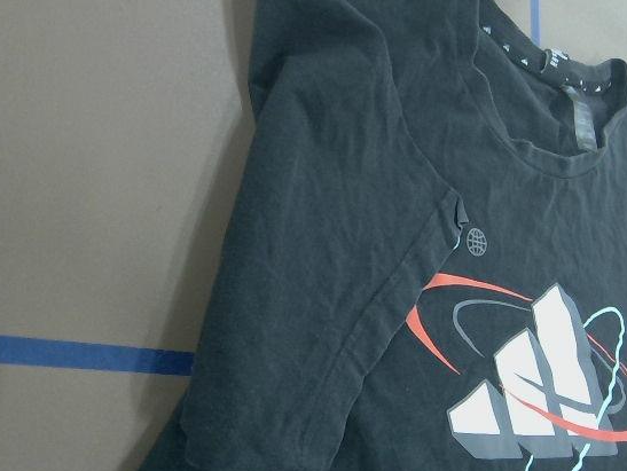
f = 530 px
Where along the depth axis is the spot at pixel (274, 391), counting from the camera? [cm]

Around 21.8 centimetres.

Check the photo: how much farther is the spot at pixel (263, 33) than the spot at pixel (242, 260)? [cm]

Around 4.1 centimetres.

distance camera the spot at pixel (382, 381)
[cm]

Around 27.3 centimetres.

